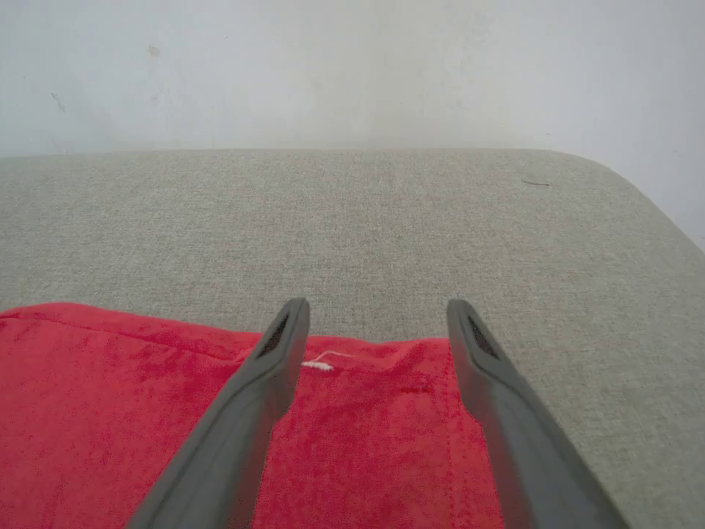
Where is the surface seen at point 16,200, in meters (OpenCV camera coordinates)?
(-0.226, -0.043, 0.251)

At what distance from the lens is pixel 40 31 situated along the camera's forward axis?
36.1 centimetres

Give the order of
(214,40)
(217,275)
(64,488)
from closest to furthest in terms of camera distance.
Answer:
(64,488) → (217,275) → (214,40)

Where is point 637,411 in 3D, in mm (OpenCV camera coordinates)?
(117, 61, 139)

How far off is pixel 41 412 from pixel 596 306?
0.246 metres

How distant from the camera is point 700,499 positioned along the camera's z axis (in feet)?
0.382

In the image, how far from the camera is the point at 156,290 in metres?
0.181

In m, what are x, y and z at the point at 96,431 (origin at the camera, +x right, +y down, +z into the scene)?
(-0.090, 0.059, 0.131)

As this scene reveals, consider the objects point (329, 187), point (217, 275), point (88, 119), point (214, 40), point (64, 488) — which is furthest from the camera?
point (88, 119)

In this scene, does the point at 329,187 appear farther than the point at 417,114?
No

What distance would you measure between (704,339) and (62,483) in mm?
280

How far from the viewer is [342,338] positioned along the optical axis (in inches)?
6.00

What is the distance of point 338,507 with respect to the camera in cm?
11.4

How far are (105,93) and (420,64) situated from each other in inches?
13.58

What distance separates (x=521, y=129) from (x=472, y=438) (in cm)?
41.0

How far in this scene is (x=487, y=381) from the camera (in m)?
0.077

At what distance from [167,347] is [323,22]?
1.116 ft

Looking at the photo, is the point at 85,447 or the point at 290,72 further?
the point at 290,72

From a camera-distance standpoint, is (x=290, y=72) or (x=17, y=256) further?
(x=290, y=72)

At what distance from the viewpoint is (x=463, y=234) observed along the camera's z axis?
0.713 ft

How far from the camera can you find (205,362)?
0.481 ft

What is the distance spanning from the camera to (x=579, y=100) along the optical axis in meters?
0.398

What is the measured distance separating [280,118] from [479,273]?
327 mm
